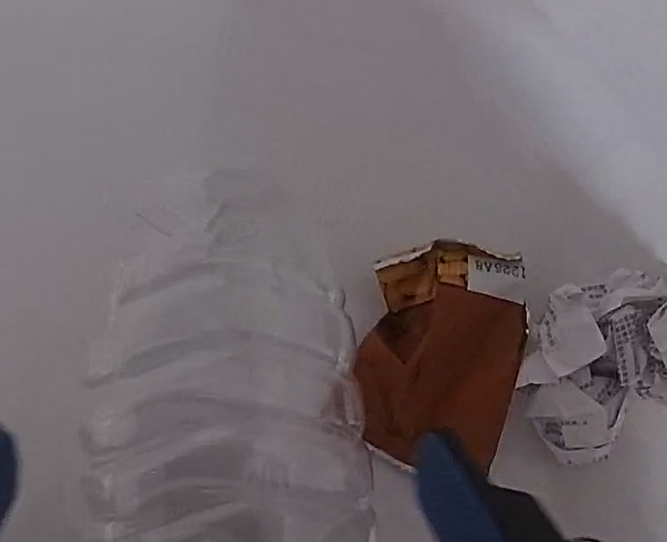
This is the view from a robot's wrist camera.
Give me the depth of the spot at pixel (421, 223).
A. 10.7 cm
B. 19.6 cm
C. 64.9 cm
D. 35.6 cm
B. 19.6 cm
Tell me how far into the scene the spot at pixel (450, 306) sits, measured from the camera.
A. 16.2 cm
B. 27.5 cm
A. 16.2 cm
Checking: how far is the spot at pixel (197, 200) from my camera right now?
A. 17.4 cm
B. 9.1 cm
A. 17.4 cm
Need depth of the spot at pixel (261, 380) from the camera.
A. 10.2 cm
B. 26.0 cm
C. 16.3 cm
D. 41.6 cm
C. 16.3 cm
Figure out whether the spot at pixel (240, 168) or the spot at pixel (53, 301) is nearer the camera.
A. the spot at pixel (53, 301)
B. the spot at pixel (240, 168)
A. the spot at pixel (53, 301)
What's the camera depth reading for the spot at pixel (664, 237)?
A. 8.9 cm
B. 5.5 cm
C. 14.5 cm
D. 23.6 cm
D. 23.6 cm
